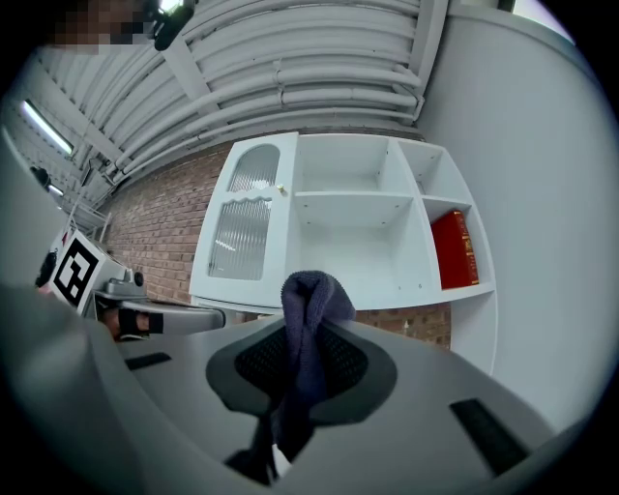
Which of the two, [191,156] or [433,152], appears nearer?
[433,152]

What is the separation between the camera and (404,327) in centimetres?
54.5

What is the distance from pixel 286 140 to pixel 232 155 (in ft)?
0.775

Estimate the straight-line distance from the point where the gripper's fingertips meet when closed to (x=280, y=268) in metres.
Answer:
0.254

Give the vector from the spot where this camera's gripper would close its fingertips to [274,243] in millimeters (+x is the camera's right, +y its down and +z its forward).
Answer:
(-85, -60, 267)

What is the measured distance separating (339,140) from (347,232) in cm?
40.2

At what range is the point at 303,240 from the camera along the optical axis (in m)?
0.646

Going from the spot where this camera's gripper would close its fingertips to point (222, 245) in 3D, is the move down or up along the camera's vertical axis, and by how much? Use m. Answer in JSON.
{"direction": "up", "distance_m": 0.055}

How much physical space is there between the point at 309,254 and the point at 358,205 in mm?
284

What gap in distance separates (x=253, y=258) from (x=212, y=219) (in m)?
0.208

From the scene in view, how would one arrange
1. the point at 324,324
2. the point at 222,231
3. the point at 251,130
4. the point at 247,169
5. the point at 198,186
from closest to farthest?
the point at 324,324, the point at 222,231, the point at 247,169, the point at 198,186, the point at 251,130

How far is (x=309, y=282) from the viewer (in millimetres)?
96

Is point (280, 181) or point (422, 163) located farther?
point (422, 163)

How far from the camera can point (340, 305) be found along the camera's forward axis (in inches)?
4.04

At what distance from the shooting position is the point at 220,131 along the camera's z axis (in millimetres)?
961

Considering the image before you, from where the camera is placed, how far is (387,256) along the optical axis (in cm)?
58.9

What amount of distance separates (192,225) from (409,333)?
1.372 metres

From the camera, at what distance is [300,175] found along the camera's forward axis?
0.566 metres

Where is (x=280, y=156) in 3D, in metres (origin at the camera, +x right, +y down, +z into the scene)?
(-0.107, -0.326, 0.477)

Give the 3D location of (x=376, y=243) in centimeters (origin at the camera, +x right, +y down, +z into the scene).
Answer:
(29.6, -1.1, 61.1)

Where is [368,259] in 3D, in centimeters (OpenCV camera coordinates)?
(25.2, 5.9, 59.4)

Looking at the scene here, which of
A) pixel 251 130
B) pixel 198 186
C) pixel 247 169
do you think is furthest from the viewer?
pixel 251 130

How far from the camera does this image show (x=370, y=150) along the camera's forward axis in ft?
1.844

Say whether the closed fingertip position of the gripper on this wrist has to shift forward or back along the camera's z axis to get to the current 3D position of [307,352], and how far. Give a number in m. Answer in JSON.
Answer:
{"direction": "back", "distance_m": 0.024}

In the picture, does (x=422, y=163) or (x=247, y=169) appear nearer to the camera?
(x=247, y=169)

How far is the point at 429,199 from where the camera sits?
15.48 inches

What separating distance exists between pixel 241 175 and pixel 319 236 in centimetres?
40.1
